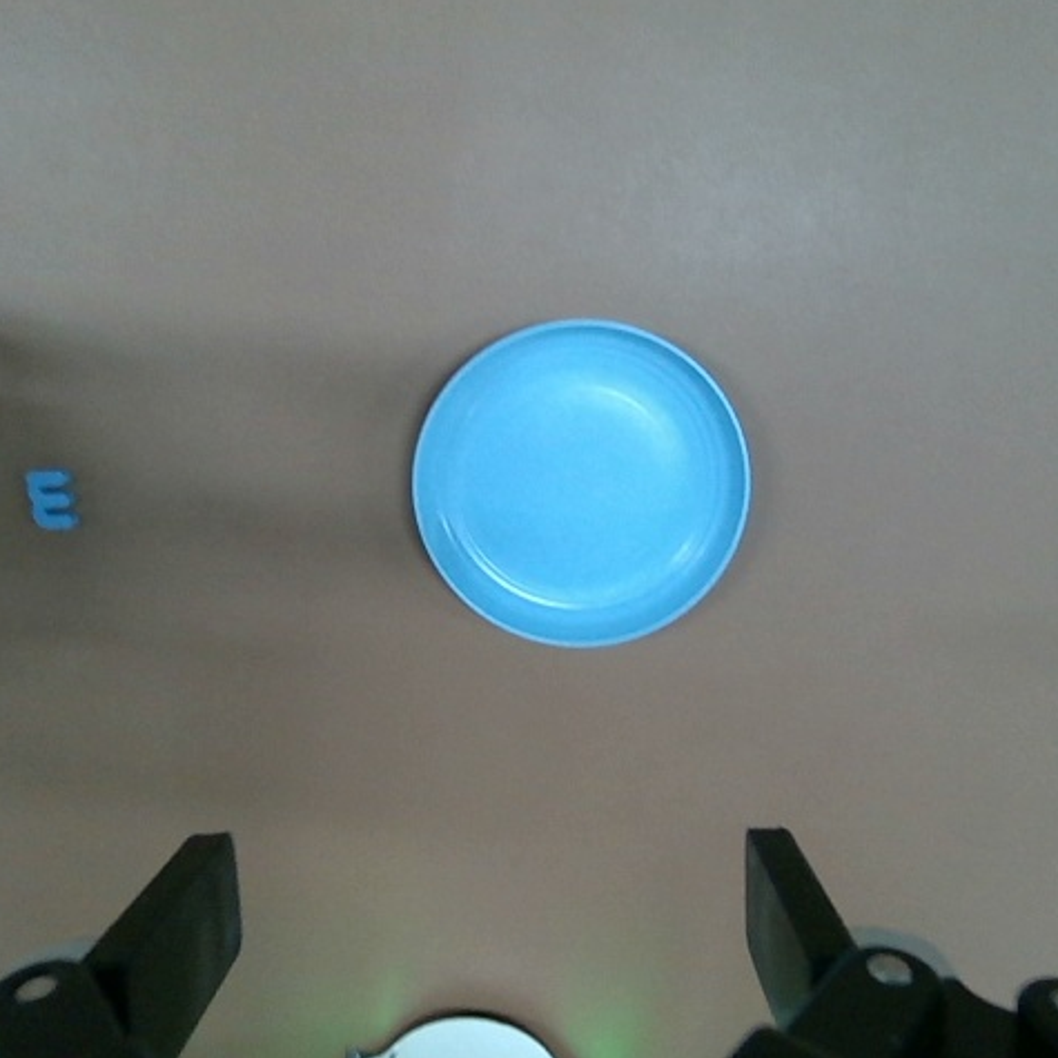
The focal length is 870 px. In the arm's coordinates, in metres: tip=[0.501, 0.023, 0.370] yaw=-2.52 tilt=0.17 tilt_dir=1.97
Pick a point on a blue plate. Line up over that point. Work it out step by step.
Blue plate: pixel (582, 453)
Where the gripper would land: (548, 459)
Error right in the picture ~ 0.021 m
Error up in the picture ~ 0.003 m
Picture right, in the arm's axes = (cos(yaw), sin(yaw)) = (cos(-2.52), sin(-2.52)) = (-0.813, -0.582)
Picture up, in the arm's axes = (-sin(yaw), cos(yaw)) = (0.582, -0.813)
Move = error right * picture right + error up * picture up = 0.021 * (-0.813, -0.582) + 0.003 * (0.582, -0.813) = (-0.015, -0.015) m
New position = tip + move = (0.501, 0.023) + (-0.015, -0.015) = (0.486, 0.008) m
Distance to move = sqrt((-0.015)**2 + (-0.015)**2) = 0.021 m
Lined up before the move (within 0.02 m)? 0.021 >= 0.02, so no
